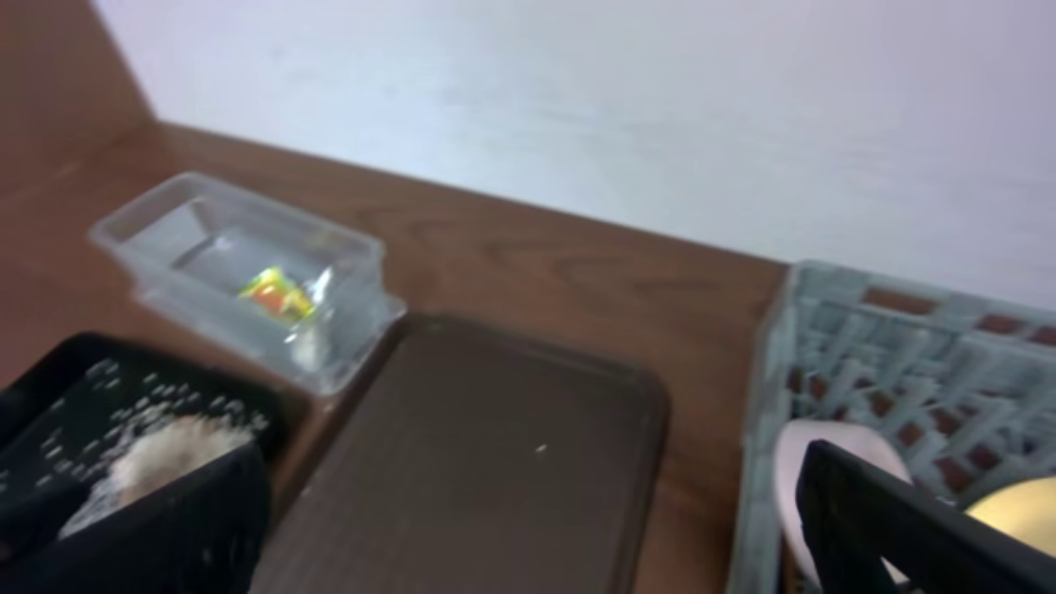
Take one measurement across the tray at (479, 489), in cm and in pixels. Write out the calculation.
Physical span ~ 28.5 cm
Edge pixels: (330, 450), (643, 519)
Span in the image = sqrt((643 - 330)**2 + (519 - 450)**2) = 321 px
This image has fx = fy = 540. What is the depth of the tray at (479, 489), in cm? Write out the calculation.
Depth = focal length * physical span / span in the image = 540 * 28.5 / 321 = 47.9 cm
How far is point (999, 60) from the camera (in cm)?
44.3
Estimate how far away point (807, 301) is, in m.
0.529
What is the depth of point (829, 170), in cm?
55.7
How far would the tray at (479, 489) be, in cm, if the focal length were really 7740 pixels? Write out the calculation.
Depth = focal length * physical span / span in the image = 7740 * 28.5 / 321 = 687.2 cm
